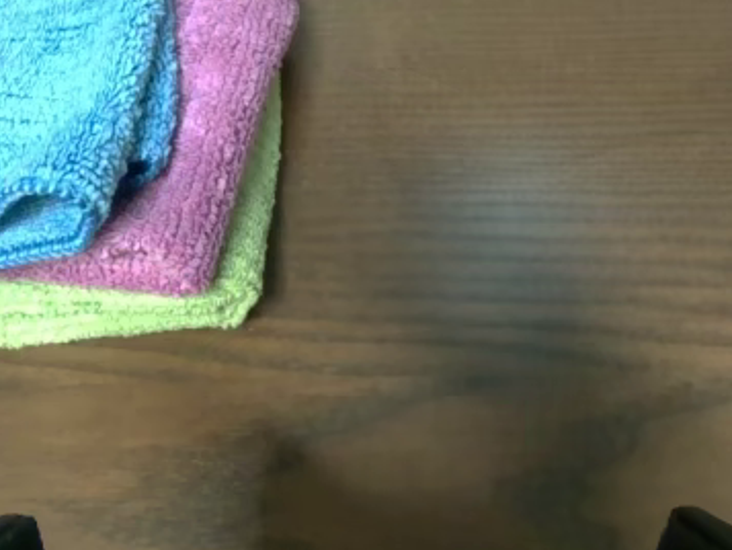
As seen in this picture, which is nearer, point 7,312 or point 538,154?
point 7,312

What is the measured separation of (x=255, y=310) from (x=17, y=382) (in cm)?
7.7

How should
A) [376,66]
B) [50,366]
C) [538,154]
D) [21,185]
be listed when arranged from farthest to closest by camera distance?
[376,66], [538,154], [50,366], [21,185]

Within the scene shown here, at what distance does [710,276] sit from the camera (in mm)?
204

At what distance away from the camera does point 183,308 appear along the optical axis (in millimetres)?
188

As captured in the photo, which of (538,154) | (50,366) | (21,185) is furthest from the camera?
(538,154)

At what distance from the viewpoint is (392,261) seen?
8.40 inches

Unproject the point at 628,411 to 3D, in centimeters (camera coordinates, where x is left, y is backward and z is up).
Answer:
(-7.3, -18.6, -3.8)

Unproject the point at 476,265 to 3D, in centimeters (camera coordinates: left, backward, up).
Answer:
(-3.4, -21.1, 0.3)

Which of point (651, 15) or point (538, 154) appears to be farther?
point (651, 15)

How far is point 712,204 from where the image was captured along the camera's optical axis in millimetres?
216

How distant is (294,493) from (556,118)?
0.154 m

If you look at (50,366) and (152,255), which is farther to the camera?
(50,366)

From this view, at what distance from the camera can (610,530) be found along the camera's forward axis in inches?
6.72

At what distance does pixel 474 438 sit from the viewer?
18.5 cm

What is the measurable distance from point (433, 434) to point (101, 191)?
0.354 feet

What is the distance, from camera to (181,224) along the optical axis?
6.75 inches

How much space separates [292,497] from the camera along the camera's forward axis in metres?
0.179

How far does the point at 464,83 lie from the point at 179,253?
0.427 feet

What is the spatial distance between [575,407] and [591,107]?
110 millimetres

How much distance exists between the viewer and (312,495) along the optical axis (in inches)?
7.05

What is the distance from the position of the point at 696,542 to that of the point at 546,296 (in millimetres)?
126

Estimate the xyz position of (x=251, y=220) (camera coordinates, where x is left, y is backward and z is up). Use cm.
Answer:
(3.4, -19.8, 1.6)
